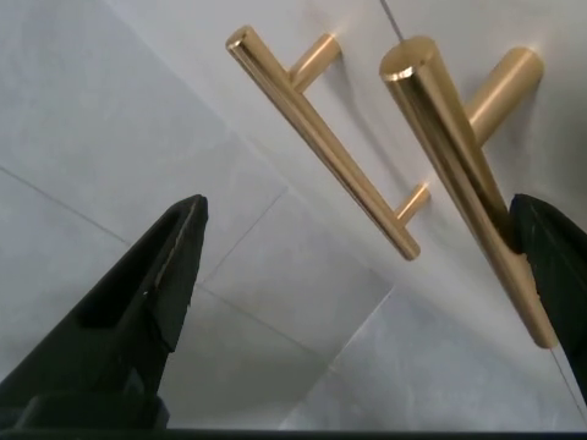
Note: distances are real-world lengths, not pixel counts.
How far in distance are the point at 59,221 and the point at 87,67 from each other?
0.601 ft

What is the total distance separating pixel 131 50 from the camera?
1.488ft

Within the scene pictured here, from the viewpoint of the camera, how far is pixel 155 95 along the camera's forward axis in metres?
0.482

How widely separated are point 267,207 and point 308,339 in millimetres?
297

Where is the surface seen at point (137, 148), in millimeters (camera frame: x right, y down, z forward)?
(-186, -86, 498)

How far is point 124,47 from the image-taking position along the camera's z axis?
1.474 ft

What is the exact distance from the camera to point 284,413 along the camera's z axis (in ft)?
2.680

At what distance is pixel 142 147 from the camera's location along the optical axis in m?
0.499

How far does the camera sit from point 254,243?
0.619 meters

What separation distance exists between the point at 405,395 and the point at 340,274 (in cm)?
25.2

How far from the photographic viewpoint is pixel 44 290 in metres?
0.529

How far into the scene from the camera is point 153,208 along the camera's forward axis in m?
0.535

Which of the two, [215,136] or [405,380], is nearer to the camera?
[215,136]

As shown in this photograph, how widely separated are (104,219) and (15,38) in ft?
0.686

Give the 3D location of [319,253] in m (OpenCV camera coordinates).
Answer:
(0.047, 0.058, 0.682)

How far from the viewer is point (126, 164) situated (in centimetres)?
50.1

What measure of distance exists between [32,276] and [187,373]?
0.286 m

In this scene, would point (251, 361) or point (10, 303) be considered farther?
point (251, 361)

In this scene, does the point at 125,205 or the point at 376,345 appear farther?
the point at 376,345

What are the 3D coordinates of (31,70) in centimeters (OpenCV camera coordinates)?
(-26.7, -15.4, 43.0)

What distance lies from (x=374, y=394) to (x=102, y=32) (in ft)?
2.323
